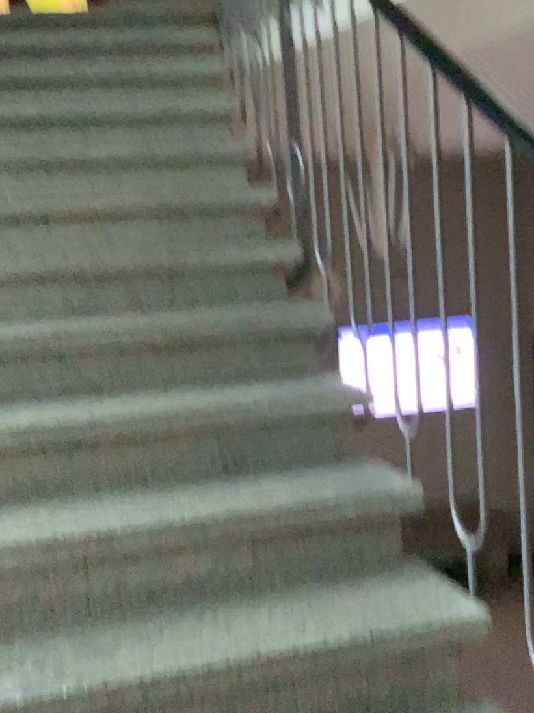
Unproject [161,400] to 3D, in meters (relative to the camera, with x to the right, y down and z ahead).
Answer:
(-0.24, 0.10, 2.44)

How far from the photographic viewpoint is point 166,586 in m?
1.91

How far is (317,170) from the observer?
8.76 ft

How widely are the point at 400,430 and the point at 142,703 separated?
84cm

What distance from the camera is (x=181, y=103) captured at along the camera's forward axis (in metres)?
3.81

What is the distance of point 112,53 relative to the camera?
4207 millimetres

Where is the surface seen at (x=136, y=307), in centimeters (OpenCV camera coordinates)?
(-34, -13, 275)

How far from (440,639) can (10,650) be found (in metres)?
0.75

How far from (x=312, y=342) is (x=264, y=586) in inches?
35.0

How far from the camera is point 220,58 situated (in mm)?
4159

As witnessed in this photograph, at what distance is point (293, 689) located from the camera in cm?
168

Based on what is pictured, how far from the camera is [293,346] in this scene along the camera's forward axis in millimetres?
2695

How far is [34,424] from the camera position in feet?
7.48

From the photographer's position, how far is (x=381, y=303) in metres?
2.35

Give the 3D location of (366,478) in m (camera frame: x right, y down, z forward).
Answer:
(0.22, 0.27, 2.27)

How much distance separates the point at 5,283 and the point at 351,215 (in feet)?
3.10
